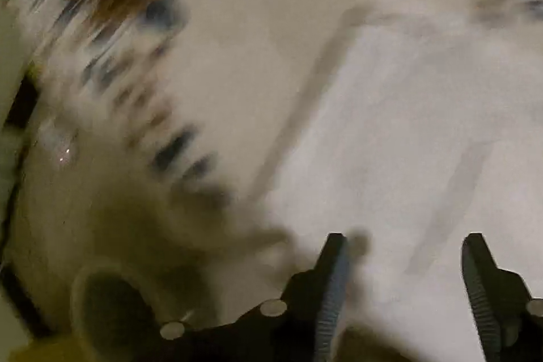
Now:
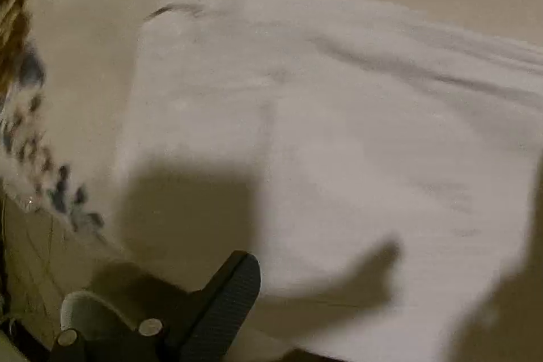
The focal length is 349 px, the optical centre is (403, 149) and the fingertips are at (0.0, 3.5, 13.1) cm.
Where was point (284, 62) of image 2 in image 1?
[503, 108]
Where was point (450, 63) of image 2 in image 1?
out of view
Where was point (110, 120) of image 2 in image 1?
[270, 97]
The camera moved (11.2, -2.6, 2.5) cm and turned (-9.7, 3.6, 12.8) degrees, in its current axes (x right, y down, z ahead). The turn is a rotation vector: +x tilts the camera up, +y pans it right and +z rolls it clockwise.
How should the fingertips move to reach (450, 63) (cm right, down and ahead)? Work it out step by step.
In image 1: out of view, so can't triangulate
Depth by eye ≈ 20.9 cm
Right of the camera ≈ 2.9 cm
Down from the camera ≈ -5.3 cm
Offset = (right, down, depth) − fingertips = (2.9, -5.3, 20.9) − (0.0, 3.5, 13.1) = (2.9, -8.8, 7.8) cm
Between the fingers? no
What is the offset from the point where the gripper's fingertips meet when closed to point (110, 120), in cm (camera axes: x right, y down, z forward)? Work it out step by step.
In image 1: (270, 97)
Lens distortion: too large to triangulate
Depth by eye ≈ 17.7 cm
Right of the camera ≈ -20.4 cm
Down from the camera ≈ -2.0 cm
Offset = (right, down, depth) − fingertips = (-20.4, -2.0, 17.7) − (0.0, 3.5, 13.1) = (-20.4, -5.5, 4.6) cm
Between the fingers? no
